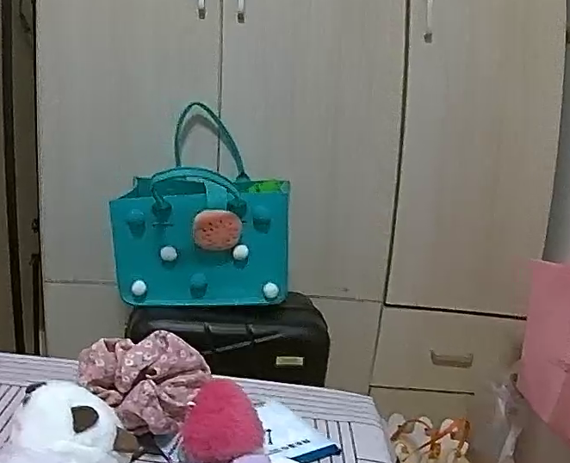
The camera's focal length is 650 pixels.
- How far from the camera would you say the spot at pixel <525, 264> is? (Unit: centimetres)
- 129.2 cm
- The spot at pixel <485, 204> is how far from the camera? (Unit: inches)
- 49.5 in
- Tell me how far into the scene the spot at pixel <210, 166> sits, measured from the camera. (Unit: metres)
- 1.198 m
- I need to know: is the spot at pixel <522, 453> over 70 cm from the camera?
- Yep
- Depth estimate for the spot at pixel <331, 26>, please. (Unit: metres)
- 1.163 m
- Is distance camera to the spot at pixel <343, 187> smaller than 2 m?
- Yep
